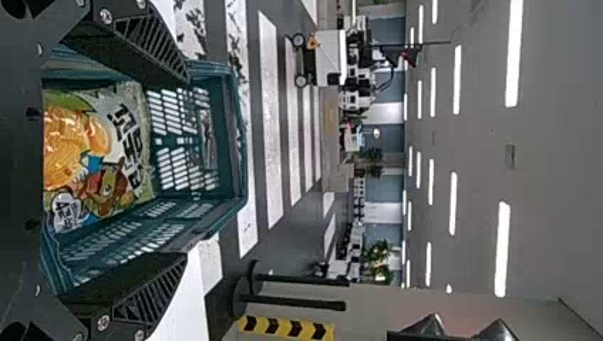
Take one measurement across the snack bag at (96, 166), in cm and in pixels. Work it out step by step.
Actual size ≈ 14.7 cm
Edge pixels: (90, 91), (101, 219)
Size in the image = √((101 - 90)² + (219 - 91)²) = 128 px
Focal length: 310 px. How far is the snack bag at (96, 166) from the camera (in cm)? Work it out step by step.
Depth = focal length × actual size / size in the image = 310 × 14.7 / 128 = 35.6 cm
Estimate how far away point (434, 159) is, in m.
7.938
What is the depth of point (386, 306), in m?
2.699
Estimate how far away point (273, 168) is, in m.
3.476
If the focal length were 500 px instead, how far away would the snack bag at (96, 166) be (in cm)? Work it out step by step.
Depth = focal length × actual size / size in the image = 500 × 14.7 / 128 = 57.4 cm
